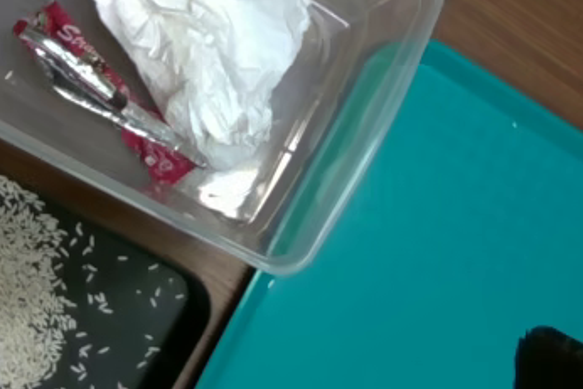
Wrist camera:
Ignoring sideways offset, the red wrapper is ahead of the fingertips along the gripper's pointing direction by 0.233 m.
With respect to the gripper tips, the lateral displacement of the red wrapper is 0.057 m left.
